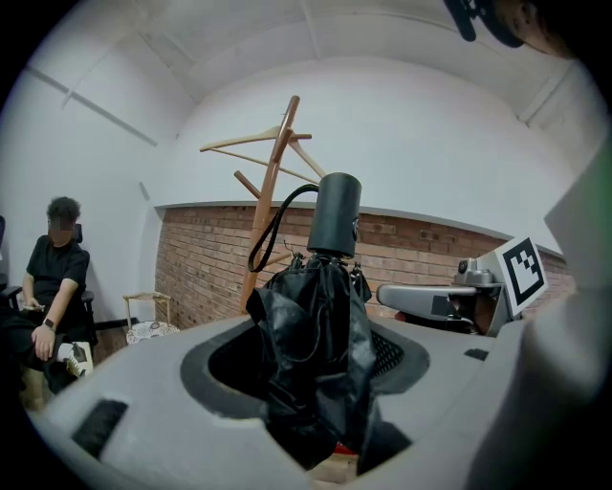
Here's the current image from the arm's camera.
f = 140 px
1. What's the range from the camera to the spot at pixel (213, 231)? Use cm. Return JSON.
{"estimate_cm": 95.6}
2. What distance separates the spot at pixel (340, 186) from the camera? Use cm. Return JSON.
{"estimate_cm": 10.3}
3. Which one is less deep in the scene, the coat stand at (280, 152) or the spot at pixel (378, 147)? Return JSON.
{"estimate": "coat stand at (280, 152)"}
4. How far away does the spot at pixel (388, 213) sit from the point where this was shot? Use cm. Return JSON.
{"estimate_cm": 60.5}
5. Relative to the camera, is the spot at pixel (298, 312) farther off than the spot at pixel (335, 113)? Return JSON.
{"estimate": false}
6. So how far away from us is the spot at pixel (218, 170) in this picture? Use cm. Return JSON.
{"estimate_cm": 84.0}
